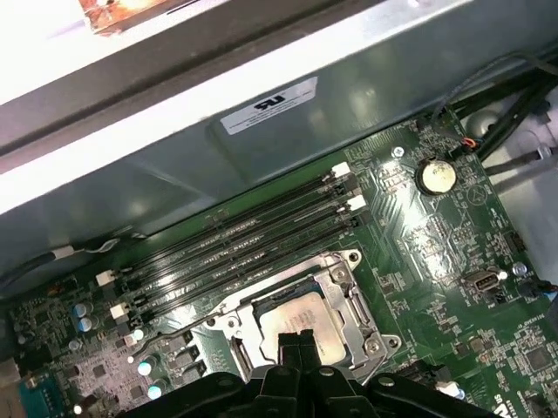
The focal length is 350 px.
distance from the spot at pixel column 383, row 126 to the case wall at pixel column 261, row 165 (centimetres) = 8.4
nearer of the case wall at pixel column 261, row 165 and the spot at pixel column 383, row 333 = case wall at pixel column 261, row 165
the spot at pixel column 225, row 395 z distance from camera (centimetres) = 10.2
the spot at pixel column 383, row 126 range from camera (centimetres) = 20.8
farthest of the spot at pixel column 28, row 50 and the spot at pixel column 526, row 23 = spot at pixel column 28, row 50
